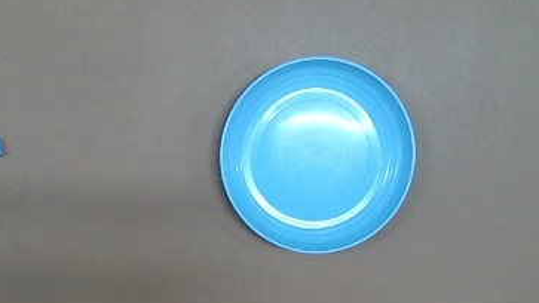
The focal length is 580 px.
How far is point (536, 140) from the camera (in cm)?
60.1
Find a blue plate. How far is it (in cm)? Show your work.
Pixel: (317, 144)
Opposite edges: (317, 57), (317, 253)
Size in the image = 253 - 57 = 196 px
True size ≈ 19.8 cm
Depth = focal length × true size / size in the image = 580 × 19.8 / 196 = 58.6 cm
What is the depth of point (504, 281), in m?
0.626
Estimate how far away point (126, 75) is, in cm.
58.8
